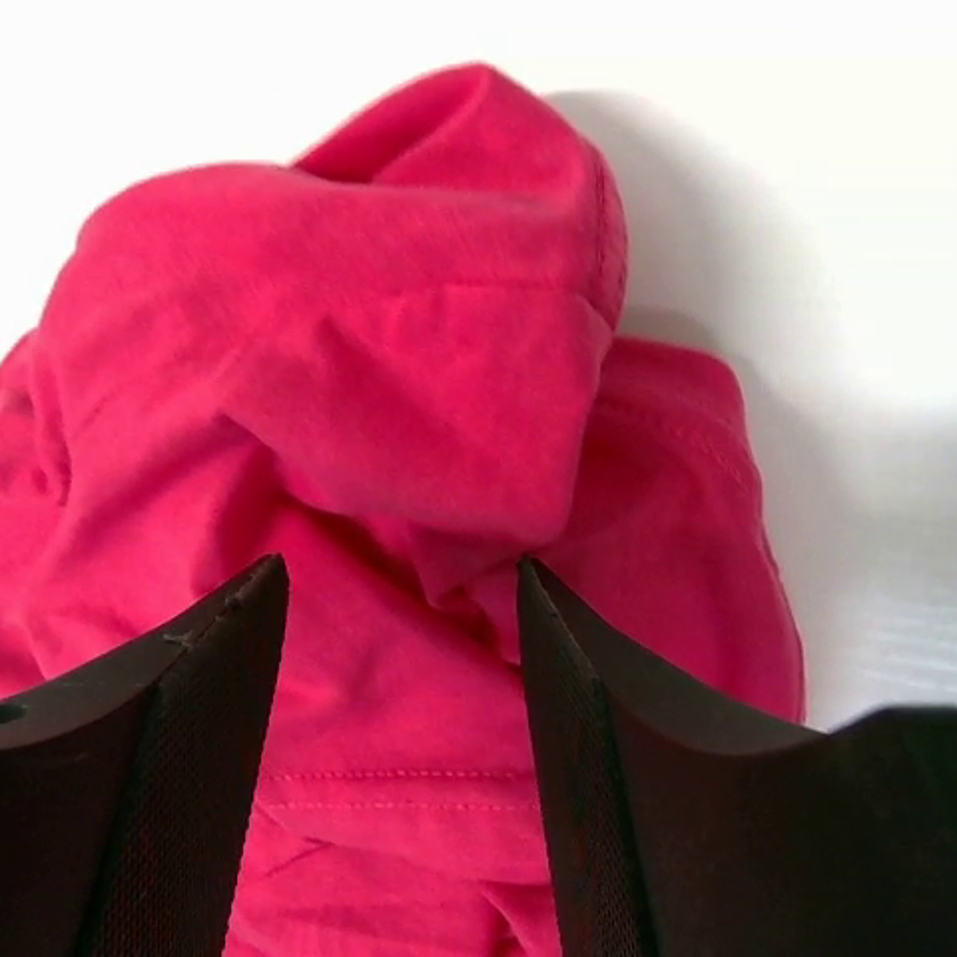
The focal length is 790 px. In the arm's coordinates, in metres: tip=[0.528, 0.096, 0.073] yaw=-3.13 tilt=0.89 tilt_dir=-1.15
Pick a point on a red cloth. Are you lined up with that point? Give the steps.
Red cloth: pixel (343, 359)
Spot straight below the gripper: (421, 565)
Offset right in the picture ≈ -0.007 m
Offset up in the picture ≈ 0.040 m
Picture right, in the arm's axes = (cos(yaw), sin(yaw)) = (cos(-3.13), sin(-3.13)) = (-1.000, -0.012)
Picture up, in the arm's axes = (-sin(yaw), cos(yaw)) = (0.012, -1.000)
Move = offset right × picture right + offset up × picture up = -0.007 × (-1.000, -0.012) + 0.040 × (0.012, -1.000) = (0.007, -0.040) m
New position = tip + move = (0.528, 0.096) + (0.007, -0.040) = (0.535, 0.056) m
Length of the move = √(0.007² + (-0.040)²) = 0.041 m
Lined up (within 0.02 m)? 0.041 ≥ 0.02, so no
